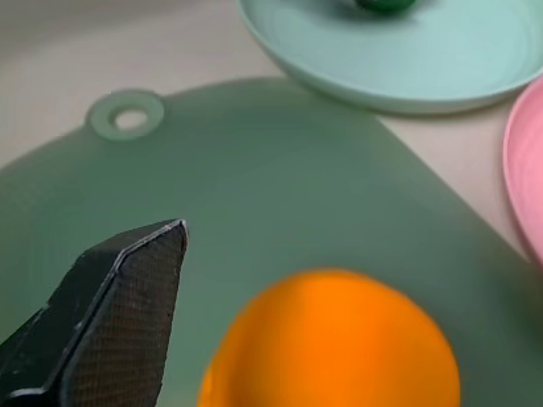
1. What is the direct line distance between the spot at (x=118, y=389) and the spot at (x=60, y=156), in centimetres?
20.2 centimetres.
2. What is the direct line distance between the spot at (x=245, y=9) and the spot at (x=435, y=20), in centimetres?
12.0 centimetres.
3. What is the direct line distance between the spot at (x=274, y=116) and the spot at (x=460, y=77), in centimetres?
10.8 centimetres.
4. In this picture, how far from the camera is the spot at (x=245, y=9), in centimetres?
30.4 centimetres.
